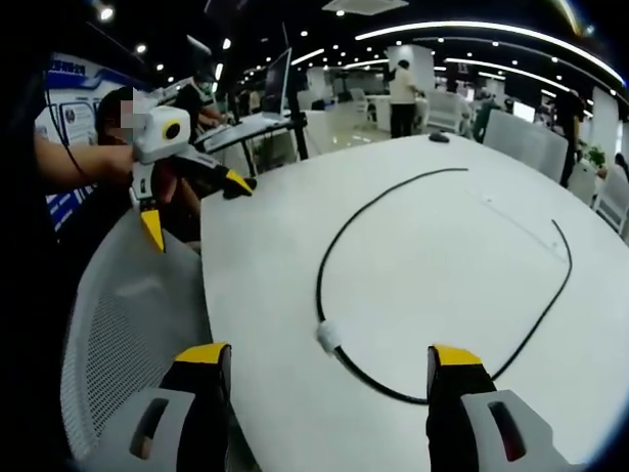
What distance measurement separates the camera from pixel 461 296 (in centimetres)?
22.8

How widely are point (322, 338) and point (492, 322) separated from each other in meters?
0.215

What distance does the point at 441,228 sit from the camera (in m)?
0.336

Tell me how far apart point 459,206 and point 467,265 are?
0.178 meters

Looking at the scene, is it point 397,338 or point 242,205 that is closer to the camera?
point 397,338

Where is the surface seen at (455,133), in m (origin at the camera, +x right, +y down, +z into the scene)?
(1.832, -1.367, 2.171)

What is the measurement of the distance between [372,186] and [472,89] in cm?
384.1

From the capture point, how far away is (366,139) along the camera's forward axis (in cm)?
348.5

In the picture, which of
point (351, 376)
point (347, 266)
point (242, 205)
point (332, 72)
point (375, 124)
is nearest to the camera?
point (351, 376)

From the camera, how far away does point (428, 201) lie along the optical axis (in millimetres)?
409

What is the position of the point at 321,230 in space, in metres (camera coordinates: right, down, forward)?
(0.012, -0.009, 0.376)

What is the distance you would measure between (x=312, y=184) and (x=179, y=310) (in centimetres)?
40.8

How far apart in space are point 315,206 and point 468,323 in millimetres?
349

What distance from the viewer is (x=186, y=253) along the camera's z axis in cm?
35.0

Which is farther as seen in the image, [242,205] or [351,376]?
[242,205]

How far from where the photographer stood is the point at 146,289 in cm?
22.3

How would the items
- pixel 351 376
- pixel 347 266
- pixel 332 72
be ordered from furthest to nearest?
pixel 332 72
pixel 347 266
pixel 351 376

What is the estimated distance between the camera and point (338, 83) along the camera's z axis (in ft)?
15.485

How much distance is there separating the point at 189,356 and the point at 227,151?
1.756 m

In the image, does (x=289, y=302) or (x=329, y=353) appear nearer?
(x=329, y=353)

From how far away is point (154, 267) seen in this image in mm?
259

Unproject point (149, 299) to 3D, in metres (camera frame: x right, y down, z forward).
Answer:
(-0.220, 0.081, 0.217)

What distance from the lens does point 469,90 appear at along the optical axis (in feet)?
7.454
